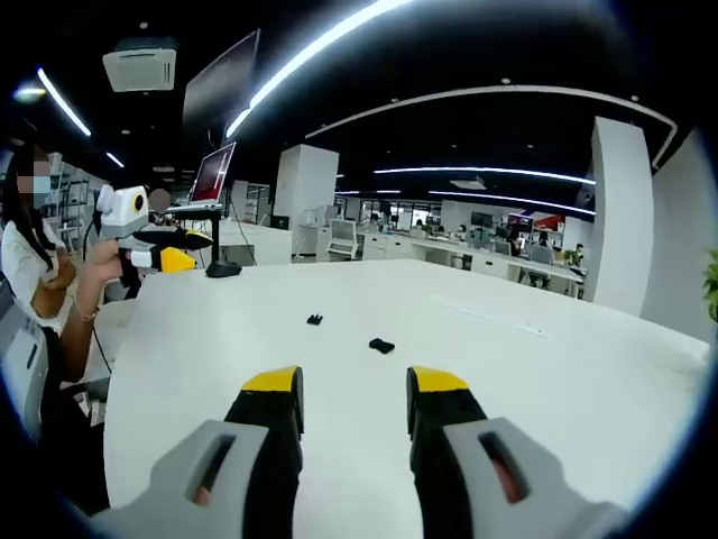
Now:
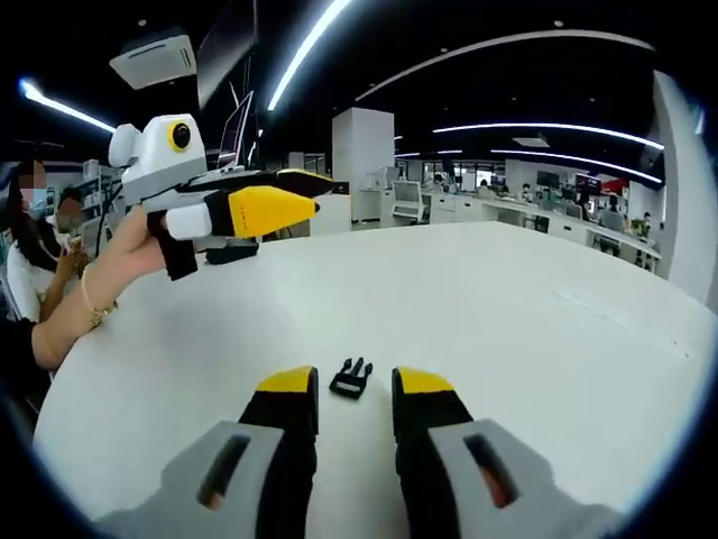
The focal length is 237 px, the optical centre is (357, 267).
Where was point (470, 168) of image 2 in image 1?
[407, 208]
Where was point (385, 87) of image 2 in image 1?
[335, 127]
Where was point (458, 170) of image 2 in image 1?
[395, 209]
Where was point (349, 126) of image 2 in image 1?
[295, 162]
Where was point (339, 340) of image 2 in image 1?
[304, 311]
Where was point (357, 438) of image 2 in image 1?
[318, 335]
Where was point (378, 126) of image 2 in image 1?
[323, 164]
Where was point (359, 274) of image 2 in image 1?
[309, 288]
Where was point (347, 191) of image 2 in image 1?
[286, 226]
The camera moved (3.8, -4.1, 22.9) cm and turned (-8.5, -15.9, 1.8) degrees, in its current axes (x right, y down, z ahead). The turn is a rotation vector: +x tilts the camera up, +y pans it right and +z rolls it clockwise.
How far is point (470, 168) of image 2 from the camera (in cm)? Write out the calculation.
Same point in image 1: (407, 208)
Lens distortion: too large to triangulate
Depth by eye ≈ 477.2 cm
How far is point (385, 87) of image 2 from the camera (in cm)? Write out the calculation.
Same point in image 1: (335, 127)
Lens distortion: too large to triangulate
Depth by eye ≈ 327.9 cm
